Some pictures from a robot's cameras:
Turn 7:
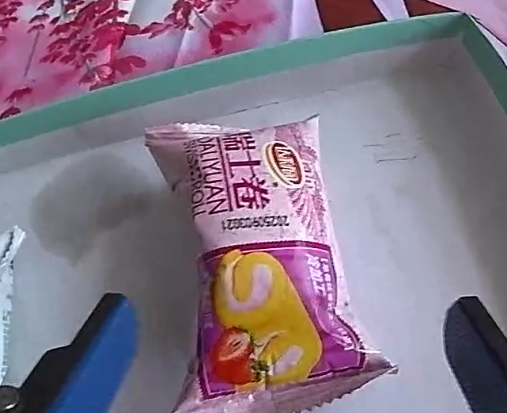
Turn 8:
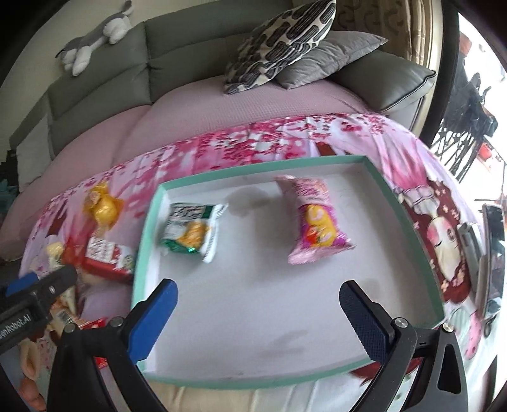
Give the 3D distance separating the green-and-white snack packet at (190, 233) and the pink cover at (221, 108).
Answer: I'd say 14.2 inches.
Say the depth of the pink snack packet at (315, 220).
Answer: Roughly 6.6 inches.
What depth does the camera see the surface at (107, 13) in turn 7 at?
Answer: Close to 9.9 inches.
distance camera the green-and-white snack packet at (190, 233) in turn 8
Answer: 7.4 inches.
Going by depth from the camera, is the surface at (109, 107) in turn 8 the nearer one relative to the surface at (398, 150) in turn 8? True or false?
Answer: False.
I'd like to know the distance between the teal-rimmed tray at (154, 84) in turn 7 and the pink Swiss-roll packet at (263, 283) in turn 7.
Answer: I'd say 3.9 inches.
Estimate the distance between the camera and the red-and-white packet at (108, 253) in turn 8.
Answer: Around 6.8 inches.
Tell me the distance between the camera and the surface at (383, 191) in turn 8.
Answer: The camera is 8.2 inches from the surface at (383, 191) in turn 8.
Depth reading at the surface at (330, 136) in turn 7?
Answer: It's about 7.7 inches away.
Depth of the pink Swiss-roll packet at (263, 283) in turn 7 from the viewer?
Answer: Approximately 5.2 inches.
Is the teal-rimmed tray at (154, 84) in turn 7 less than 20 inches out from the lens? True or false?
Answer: True.
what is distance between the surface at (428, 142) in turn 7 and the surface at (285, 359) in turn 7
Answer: ~4.3 inches
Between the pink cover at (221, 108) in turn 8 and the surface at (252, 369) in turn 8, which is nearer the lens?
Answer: Should be the surface at (252, 369) in turn 8.
